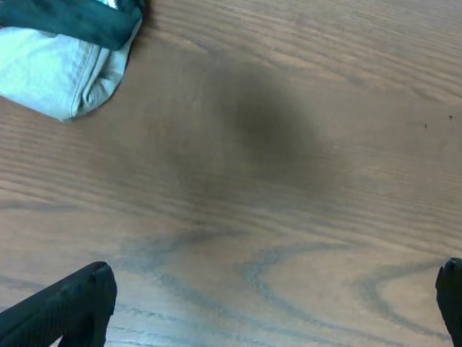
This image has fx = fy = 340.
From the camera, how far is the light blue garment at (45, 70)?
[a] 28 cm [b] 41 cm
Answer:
[a] 28 cm
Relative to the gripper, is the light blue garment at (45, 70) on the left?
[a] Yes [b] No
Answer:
[a] Yes
